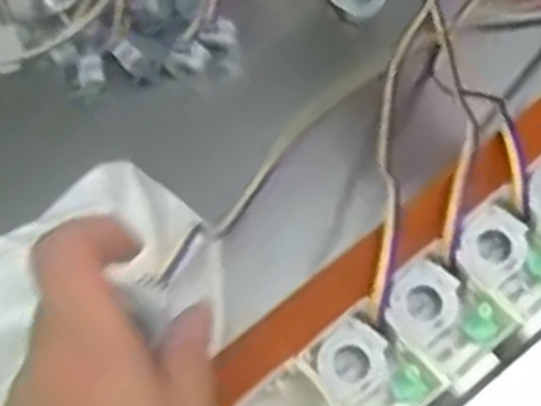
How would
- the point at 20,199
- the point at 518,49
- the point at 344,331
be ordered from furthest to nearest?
the point at 20,199 > the point at 518,49 > the point at 344,331

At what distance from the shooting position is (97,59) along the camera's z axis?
21.81 inches

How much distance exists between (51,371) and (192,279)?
0.746 feet

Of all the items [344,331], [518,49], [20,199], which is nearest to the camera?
[344,331]

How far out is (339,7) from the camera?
577mm

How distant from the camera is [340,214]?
625 mm

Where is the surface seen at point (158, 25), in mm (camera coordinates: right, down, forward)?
(-60, -95, 564)

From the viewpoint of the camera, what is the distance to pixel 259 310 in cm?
61.9

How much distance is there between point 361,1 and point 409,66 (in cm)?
4.5

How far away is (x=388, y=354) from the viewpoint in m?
0.384

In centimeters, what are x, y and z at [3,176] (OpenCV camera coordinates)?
(-18.3, -1.8, 72.1)

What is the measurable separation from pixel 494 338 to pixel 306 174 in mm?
241

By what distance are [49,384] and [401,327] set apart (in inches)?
5.44

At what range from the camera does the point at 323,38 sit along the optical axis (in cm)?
62.2

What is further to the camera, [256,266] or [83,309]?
[256,266]

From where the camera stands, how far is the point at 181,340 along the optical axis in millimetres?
323

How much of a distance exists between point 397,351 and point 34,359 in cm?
14.1

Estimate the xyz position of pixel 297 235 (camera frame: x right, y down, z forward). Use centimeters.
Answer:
(1.6, 1.9, 62.1)

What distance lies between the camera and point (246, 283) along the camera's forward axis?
0.614m

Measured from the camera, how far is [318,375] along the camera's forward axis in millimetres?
376

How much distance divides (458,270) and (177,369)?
127 mm

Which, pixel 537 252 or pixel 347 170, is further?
pixel 347 170
